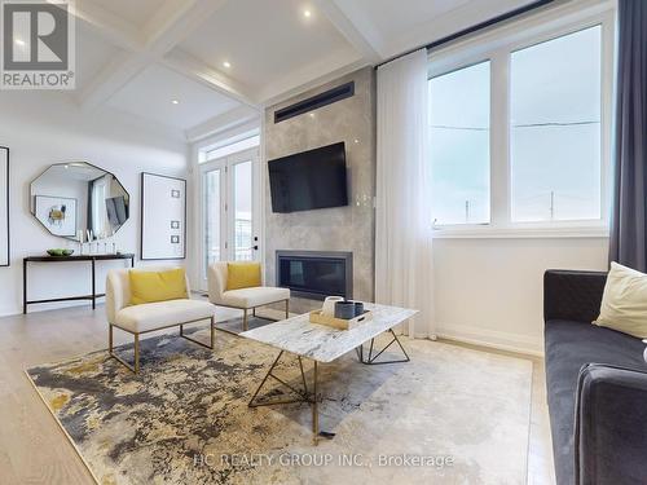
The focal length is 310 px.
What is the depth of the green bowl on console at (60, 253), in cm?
408.2
